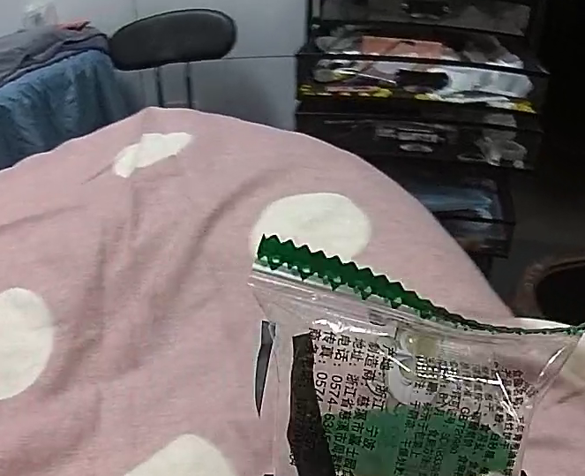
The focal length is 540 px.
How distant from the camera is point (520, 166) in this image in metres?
0.670

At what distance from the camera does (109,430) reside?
0.250 metres

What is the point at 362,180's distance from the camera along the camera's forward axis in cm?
35.6

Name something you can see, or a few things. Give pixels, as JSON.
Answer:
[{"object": "clear snack wrapper", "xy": [393, 426]}]

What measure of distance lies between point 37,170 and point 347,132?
0.411 meters

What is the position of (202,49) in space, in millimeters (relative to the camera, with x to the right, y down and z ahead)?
(-218, -439, 1194)

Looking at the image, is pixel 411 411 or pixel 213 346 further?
pixel 213 346

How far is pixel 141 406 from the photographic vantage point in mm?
258

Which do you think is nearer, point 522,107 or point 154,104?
point 522,107

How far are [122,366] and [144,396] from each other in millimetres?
25

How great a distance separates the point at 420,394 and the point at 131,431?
0.623ft

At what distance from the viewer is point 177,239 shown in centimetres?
31.4

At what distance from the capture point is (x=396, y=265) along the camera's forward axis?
27.2 cm

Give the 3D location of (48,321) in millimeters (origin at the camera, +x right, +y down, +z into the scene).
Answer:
(-141, 41, 287)

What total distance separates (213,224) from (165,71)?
108.1cm

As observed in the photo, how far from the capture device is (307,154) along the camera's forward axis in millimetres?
386

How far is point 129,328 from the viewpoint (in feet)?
0.950
